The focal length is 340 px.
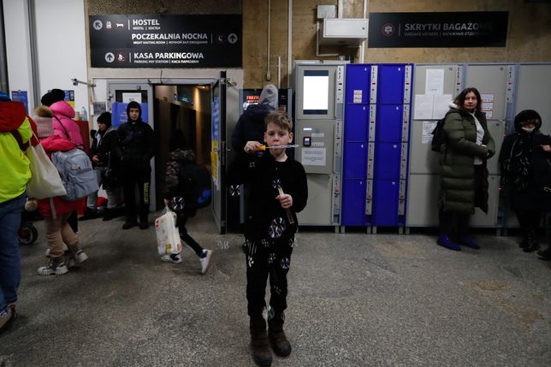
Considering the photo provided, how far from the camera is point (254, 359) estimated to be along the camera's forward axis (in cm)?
186

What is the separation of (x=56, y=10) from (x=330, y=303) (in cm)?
575

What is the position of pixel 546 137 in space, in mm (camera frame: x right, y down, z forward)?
(2895, -494, 3678)

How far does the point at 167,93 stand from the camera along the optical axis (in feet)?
19.8

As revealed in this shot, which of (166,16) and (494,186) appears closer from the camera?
(494,186)

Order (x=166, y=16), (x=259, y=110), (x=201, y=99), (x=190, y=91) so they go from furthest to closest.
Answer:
(x=201, y=99) > (x=190, y=91) > (x=166, y=16) > (x=259, y=110)

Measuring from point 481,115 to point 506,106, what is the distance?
653mm

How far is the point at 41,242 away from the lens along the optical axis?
12.6ft

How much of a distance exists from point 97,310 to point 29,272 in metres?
1.12

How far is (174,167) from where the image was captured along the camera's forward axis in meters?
2.83

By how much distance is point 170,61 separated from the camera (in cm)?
520

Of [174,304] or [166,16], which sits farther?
[166,16]

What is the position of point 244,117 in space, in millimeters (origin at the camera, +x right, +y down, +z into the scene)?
(-303, -640, 3342)

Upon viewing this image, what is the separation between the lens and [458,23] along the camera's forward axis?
16.3 feet

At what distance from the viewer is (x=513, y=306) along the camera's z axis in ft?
8.24

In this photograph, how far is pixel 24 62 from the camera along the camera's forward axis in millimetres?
5211

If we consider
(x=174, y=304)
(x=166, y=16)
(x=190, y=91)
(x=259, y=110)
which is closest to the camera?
(x=174, y=304)

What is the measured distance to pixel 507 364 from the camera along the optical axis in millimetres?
1859

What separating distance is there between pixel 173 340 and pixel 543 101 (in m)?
4.80

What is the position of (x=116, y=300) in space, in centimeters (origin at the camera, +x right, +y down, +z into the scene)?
(-116, 86, 252)

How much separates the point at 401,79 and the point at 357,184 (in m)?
1.38

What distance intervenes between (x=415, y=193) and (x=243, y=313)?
9.54ft

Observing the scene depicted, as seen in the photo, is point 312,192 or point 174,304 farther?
point 312,192
